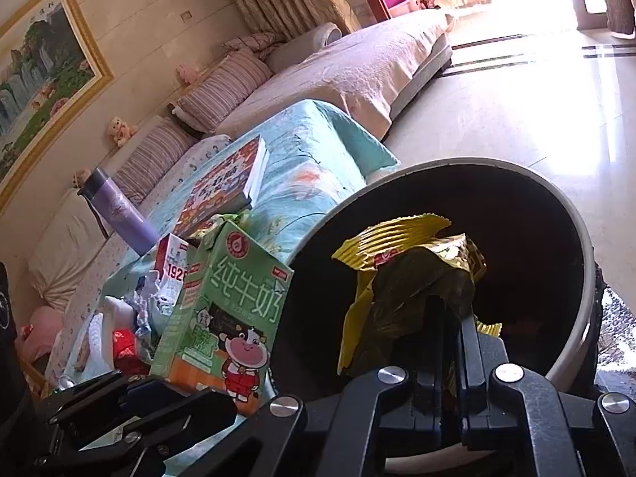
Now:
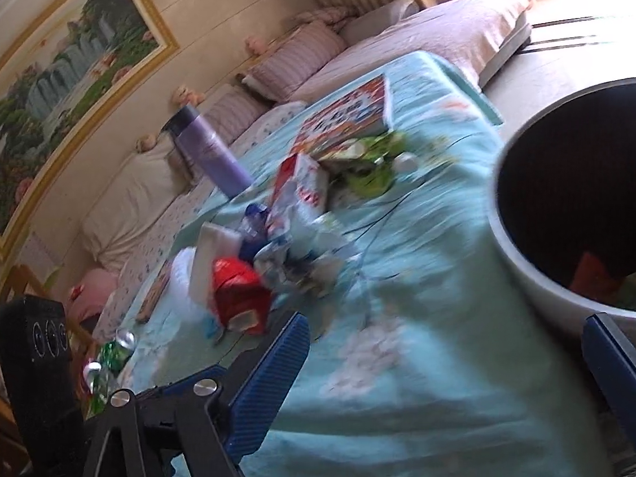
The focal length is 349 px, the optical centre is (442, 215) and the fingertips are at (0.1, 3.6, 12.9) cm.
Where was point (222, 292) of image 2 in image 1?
[119, 360]
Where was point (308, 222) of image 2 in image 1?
[166, 309]
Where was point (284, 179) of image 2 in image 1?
[163, 256]
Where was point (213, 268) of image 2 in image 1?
[113, 338]
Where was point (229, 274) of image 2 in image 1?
[123, 345]
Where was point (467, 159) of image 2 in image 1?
[285, 248]
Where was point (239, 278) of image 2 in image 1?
[129, 350]
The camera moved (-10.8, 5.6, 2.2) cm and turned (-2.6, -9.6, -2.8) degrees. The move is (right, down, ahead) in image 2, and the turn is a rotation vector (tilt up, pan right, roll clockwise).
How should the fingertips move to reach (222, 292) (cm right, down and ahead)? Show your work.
In image 1: (119, 360)
Lens distortion: too large to triangulate
Depth ≈ 24.9 cm
Right of the camera ≈ -18.9 cm
Down from the camera ≈ 6.6 cm
From the fingertips = (right, down, depth) - fingertips = (-18.9, 6.6, 24.9) - (0.1, 3.6, 12.9) = (-19.0, 3.0, 12.0) cm
If I closed now, would that point be between the fingertips? no
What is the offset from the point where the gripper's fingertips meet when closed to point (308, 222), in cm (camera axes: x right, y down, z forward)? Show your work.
In image 1: (166, 309)
Lens distortion: too large to triangulate
Depth ≈ 24.2 cm
Right of the camera ≈ -9.8 cm
Down from the camera ≈ 0.5 cm
From the fingertips = (right, down, depth) - fingertips = (-9.8, 0.5, 24.2) - (0.1, 3.6, 12.9) = (-9.9, -3.1, 11.3) cm
If I closed now, would that point be between the fingertips? no
